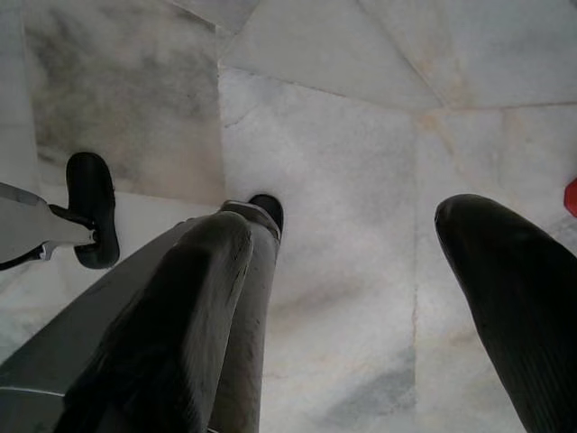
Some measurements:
Query: Is the spot at pixel (x=229, y=305) located more distant from the camera compared to the spot at pixel (x=334, y=230)?
Result: No
Query: Which is at a greater distance from the camera, the spot at pixel (x=193, y=296) or the spot at pixel (x=376, y=296)?
Result: The spot at pixel (x=376, y=296)
Query: What is the depth value of the spot at pixel (x=367, y=342)?
Result: Roughly 26.0 inches
Query: Distance, the spot at pixel (x=406, y=150) to the spot at pixel (x=376, y=296)?
Result: Roughly 10.2 inches
Query: Measure the spot at pixel (x=229, y=305) to the spot at pixel (x=367, y=342), straight line.
Result: Roughly 24.8 inches
Query: Camera distance of the spot at pixel (x=406, y=150)?
Result: Roughly 24.3 inches
Query: So how far away from us is the spot at pixel (x=351, y=97) in this picture?
Result: Roughly 23.8 inches
Query: Estimate, in the real 3D scene, the distance from the spot at pixel (x=193, y=296) to the spot at pixel (x=351, y=97).
Result: Roughly 23.3 inches
